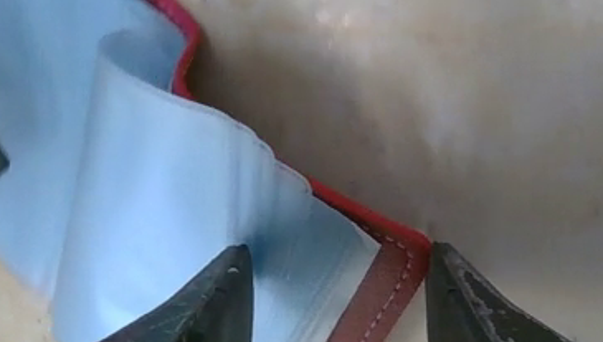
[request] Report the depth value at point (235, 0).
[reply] Approx. 16.0 cm
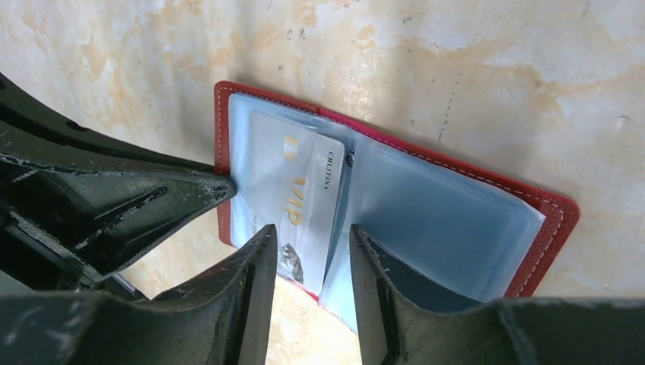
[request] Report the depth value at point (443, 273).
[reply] Approx. 12.5 cm
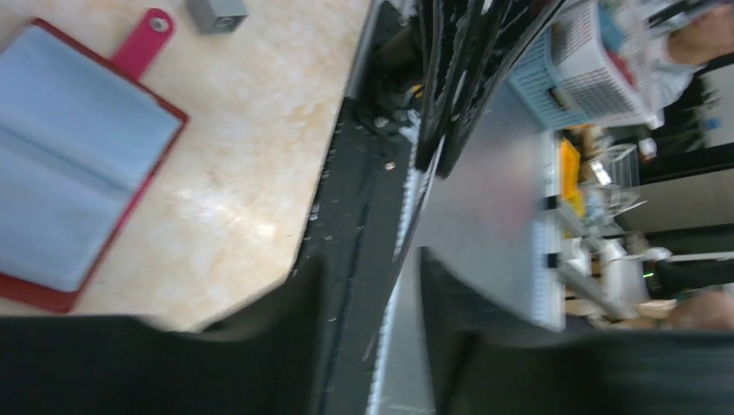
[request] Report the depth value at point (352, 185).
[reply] Approx. 40.1 cm
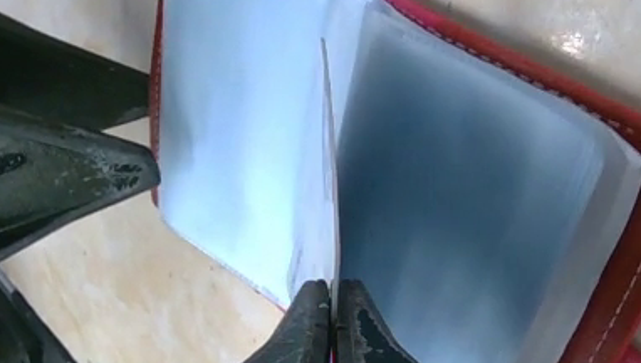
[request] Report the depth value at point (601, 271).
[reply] Approx. 12.5 cm
